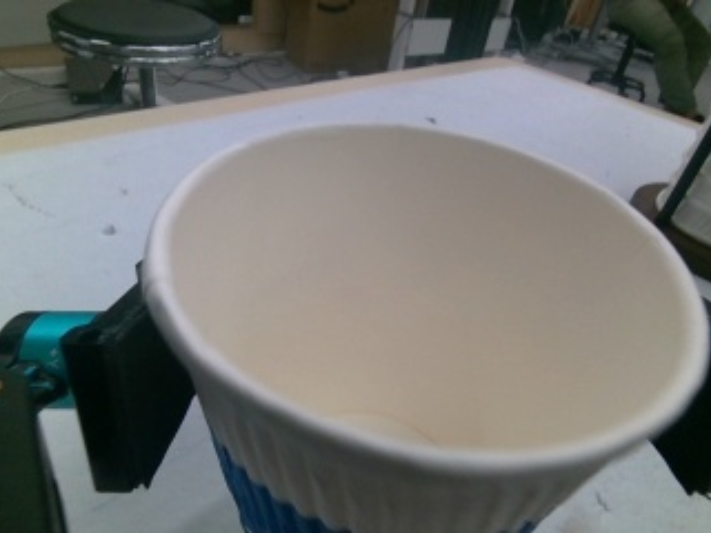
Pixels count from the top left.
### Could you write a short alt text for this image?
Wrist-camera view of a paper cup between black gripper fingers at a white table.

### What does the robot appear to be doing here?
It seems to be gripping or holding a cup over a table.

### quick check: the spot at (694, 316) or the paper cup at (414, 334) closer to cam?
spot at (694, 316)

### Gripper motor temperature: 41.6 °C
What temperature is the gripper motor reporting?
41.6 °C

### Is it the spot at (452, 36) or the spot at (274, 200) that's farther from the camera?
spot at (452, 36)

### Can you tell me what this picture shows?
A close view into an empty-looking paper cup with a white rim and some blue on its outside, between black gripper fingers above a pale table, with a round stool and part of a person in the background.

